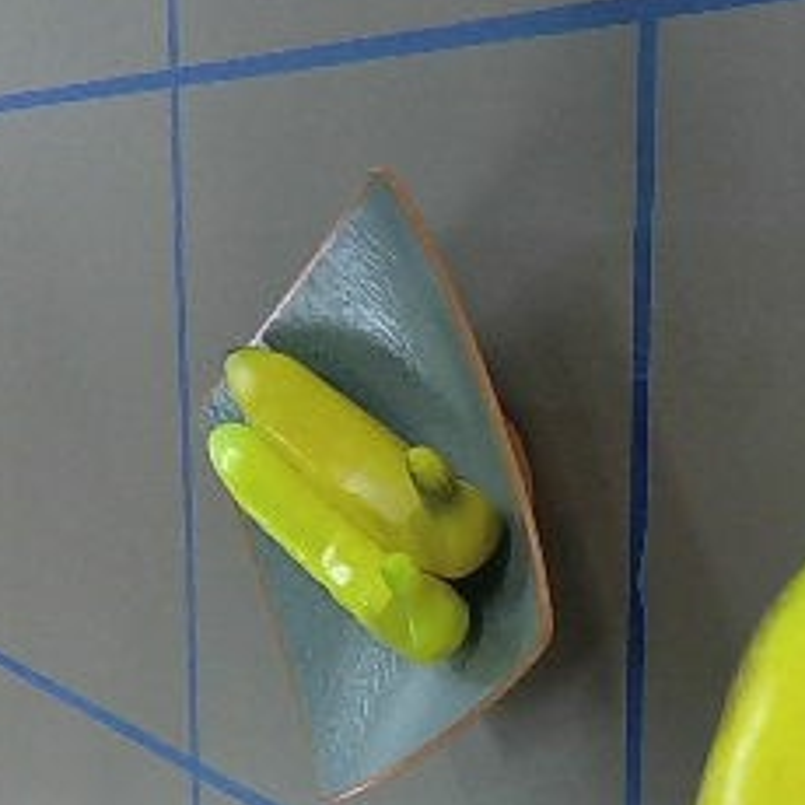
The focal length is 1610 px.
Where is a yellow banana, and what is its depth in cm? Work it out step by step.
Location: (386, 484)
Endpoints: (328, 496), (383, 427)
Apparent span = sqrt((383 - 328)^2 + (496 - 427)^2) = 88 px
Actual span ≈ 3.7 cm
Depth = focal length * actual span / apparent span = 1610 * 3.7 / 88 = 67.7 cm
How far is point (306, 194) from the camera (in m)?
0.81
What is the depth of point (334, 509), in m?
0.68
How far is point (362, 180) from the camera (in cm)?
76.5
